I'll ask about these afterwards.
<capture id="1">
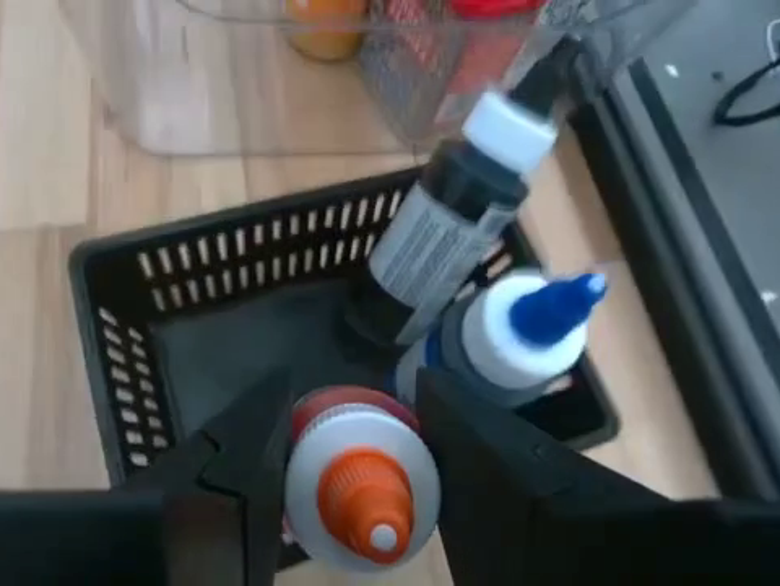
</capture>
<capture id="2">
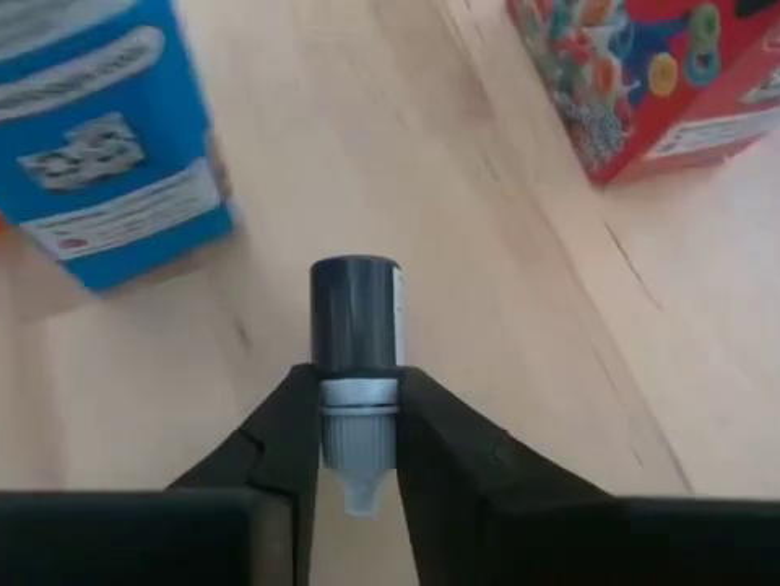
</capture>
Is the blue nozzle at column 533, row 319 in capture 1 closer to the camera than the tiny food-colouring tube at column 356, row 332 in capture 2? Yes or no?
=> no
